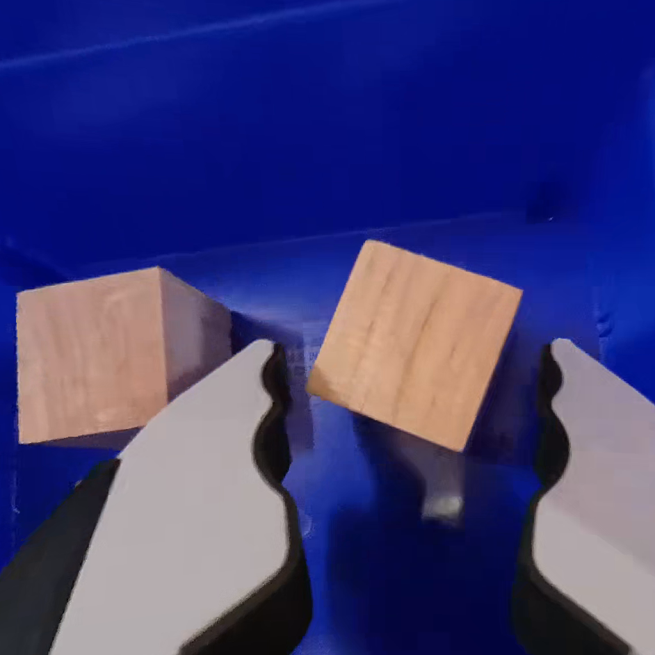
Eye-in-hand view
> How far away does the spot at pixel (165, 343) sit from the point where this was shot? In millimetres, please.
About 142 mm.
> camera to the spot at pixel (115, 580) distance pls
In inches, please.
About 2.9 in.
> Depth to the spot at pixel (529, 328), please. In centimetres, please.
About 15.4 cm.
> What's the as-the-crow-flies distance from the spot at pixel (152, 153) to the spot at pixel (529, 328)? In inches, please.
About 4.2 in.
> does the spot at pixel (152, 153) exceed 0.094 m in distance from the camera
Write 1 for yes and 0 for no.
1
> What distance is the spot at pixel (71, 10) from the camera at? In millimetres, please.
About 112 mm.
